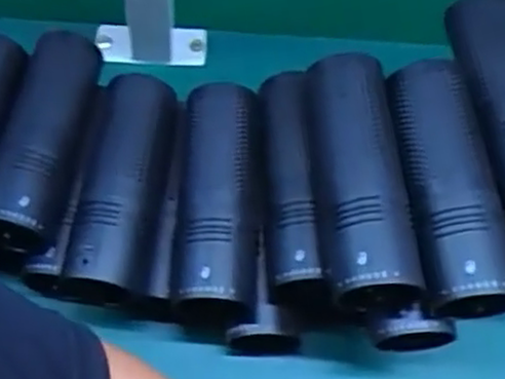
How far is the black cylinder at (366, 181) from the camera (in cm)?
47.7
